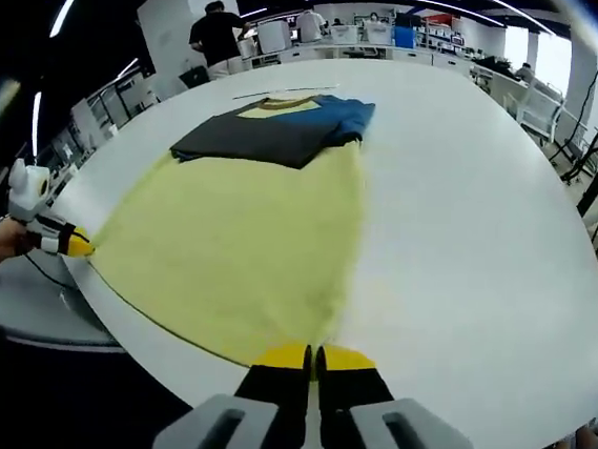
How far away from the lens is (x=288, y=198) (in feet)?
0.647

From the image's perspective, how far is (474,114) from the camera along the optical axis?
0.981 feet

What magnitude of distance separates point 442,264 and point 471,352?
2.59 inches

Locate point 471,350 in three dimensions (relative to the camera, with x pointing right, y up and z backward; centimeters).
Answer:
(10.4, -7.4, -8.7)

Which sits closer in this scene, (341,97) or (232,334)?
(232,334)

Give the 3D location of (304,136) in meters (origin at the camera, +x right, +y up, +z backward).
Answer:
(0.006, 0.115, -0.271)

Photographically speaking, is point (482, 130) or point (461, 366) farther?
point (482, 130)

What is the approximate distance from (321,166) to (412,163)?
0.099 m

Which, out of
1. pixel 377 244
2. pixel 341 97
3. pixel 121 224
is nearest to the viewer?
pixel 377 244

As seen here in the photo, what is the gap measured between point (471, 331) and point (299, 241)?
0.136 m

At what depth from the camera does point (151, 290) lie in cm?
15.7

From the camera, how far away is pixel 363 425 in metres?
0.042

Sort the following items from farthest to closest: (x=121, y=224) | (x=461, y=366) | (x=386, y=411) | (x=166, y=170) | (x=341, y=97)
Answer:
1. (x=341, y=97)
2. (x=166, y=170)
3. (x=121, y=224)
4. (x=461, y=366)
5. (x=386, y=411)

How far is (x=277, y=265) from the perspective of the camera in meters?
0.150

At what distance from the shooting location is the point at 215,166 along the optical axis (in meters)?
0.273

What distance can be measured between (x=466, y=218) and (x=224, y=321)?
20.6cm

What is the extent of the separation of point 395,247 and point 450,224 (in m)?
0.056

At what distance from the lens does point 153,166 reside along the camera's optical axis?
1.093ft

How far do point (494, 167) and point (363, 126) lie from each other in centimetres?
18.2

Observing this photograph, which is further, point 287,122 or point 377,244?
point 287,122

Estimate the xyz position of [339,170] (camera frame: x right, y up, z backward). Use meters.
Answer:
(0.041, 0.054, -0.216)

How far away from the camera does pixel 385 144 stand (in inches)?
9.46

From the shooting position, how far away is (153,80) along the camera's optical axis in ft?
4.120
